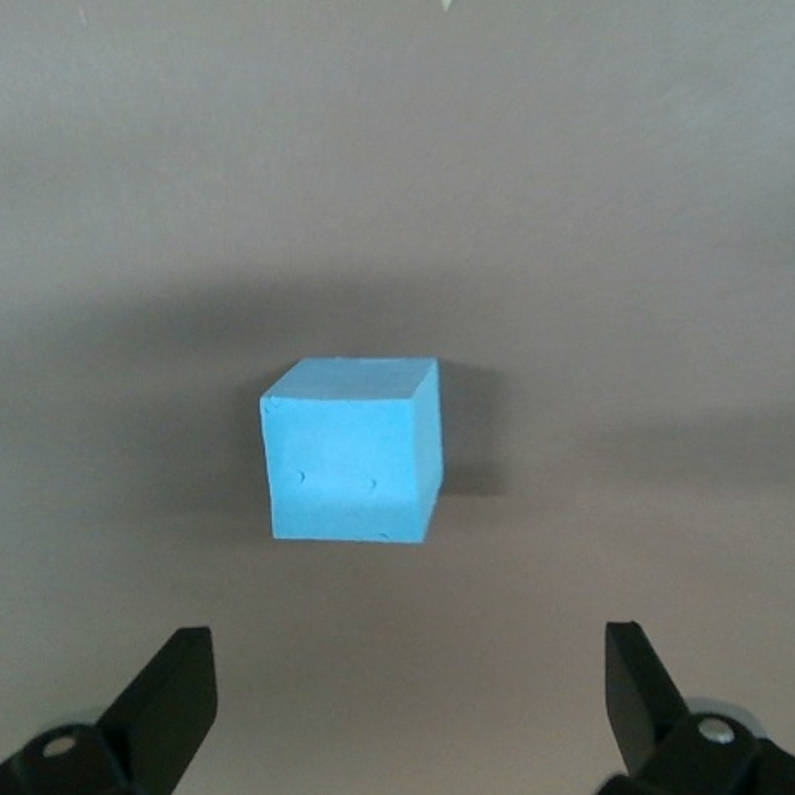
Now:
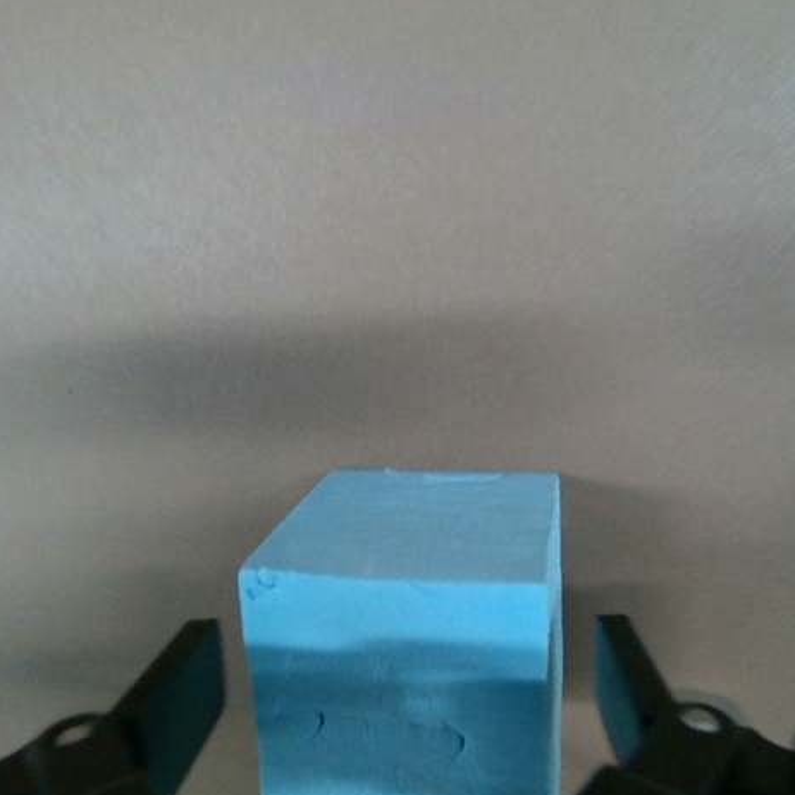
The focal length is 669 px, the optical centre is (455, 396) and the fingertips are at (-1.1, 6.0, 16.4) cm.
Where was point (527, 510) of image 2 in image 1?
[413, 373]
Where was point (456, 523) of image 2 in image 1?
[373, 379]
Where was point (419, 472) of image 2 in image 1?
[355, 358]
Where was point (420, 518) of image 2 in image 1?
[354, 377]
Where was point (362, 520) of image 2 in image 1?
[322, 378]
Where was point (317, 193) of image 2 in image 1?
[292, 193]
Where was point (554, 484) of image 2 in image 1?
[432, 362]
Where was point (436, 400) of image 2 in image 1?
[365, 318]
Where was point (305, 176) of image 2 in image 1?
[285, 183]
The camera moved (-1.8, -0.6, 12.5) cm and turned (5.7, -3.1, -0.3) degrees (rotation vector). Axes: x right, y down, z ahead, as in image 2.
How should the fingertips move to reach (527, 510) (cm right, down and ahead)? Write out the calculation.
Match in image 1: (413, 373)
Lens distortion: small
Without the rotation = (413, 373) rotated by (-5.7, 3.1, 0.3) degrees = (449, 439)
Disparity in x = 449 − 527 = -78 px
Pixels from centre = 449 − 455 = -6 px
Depth = (focal length × move right − pixels from centre × move ahead) / disparity = (669 × (-1.8) − (-6) × 12.5) / (-78) = (-1204.2 − (-75)) / (-78) = -1129.2 / (-78) = 14.5 cm
Right of the camera = (x − centre x) × depth / focal length = (527 − 455) × 14.5 / 669 = 1.6 cm
Down from the camera = (y − centre y) × depth / focal length = (510 − 396) × 14.5 / 669 = 2.5 cm
From the fingertips = (right, down, depth) − fingertips = (1.6, 2.5, 14.5) − (-1.1, 6.0, 16.4) = (2.7, -3.5, -1.9) cm
Would the fingertips close on that exact spot? no
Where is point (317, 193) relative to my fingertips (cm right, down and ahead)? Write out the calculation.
Match in image 1: (292, 193)
Lens distortion: small
Without the rotation = (292, 193) rotated by (-5.7, 3.1, 0.3) degrees = (334, 265)
Disparity in y = 265 − 193 = 72 px
Pixels from centre = 265 − 396 = -131 px
Depth = (focal length × move down − pixels from centre × move ahead) / disparity = (669 × (-0.6) − (-131) × 12.5) / 72 = (-401.4 − (-1637.5)) / 72 = 1236.1 / 72 = 17.2 cm
Right of the camera = (x − centre x) × depth / focal length = (317 − 455) × 17.2 / 669 = -3.5 cm
Down from the camera = (y − centre y) × depth / focal length = (193 − 396) × 17.2 / 669 = -5.2 cm
From the fingertips = (right, down, depth) − fingertips = (-3.5, -5.2, 17.2) − (-1.1, 6.0, 16.4) = (-2.4, -11.2, 0.8) cm
Would the fingertips close on that exact spot? no
